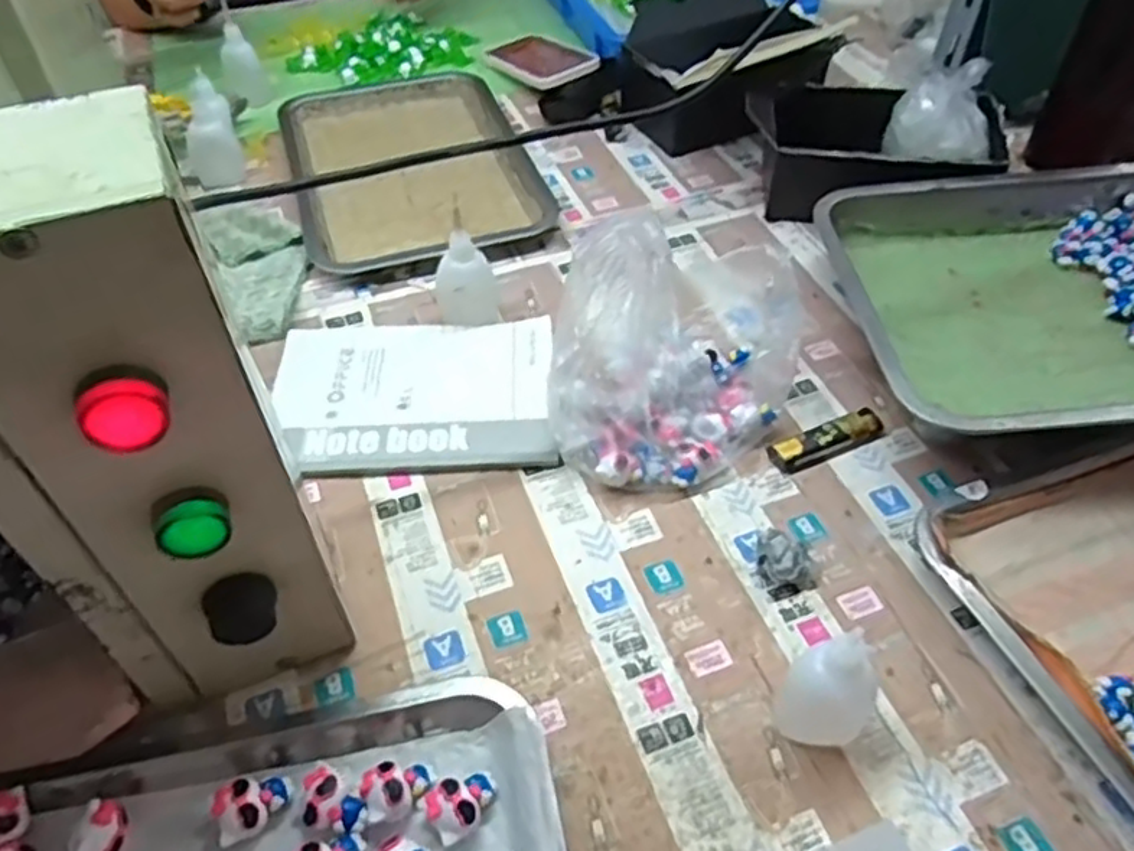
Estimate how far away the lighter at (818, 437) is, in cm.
55.1
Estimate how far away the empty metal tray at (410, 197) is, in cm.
79.6
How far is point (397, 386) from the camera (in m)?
0.58
